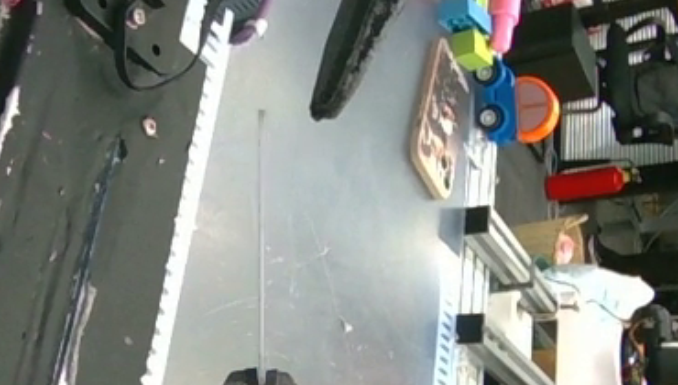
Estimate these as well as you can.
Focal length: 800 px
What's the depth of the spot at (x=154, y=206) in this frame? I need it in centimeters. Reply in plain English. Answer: Seen from the camera, the spot at (x=154, y=206) lies at a depth of 40.5cm.
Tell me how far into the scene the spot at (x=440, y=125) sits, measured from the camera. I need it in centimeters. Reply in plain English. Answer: Along the camera's viewing axis, the spot at (x=440, y=125) is 75.4cm out.
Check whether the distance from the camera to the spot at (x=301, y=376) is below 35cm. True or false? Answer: false
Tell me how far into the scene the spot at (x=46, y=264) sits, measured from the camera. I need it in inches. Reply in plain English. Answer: In this image, the depth of the spot at (x=46, y=264) is roughly 13.4in.
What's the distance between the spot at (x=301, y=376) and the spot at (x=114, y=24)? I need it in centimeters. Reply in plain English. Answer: The vector from the spot at (x=301, y=376) to the spot at (x=114, y=24) has a length of 24.8cm.
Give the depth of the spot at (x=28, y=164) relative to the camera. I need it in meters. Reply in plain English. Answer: The distance between the lens and the spot at (x=28, y=164) is 0.342m.
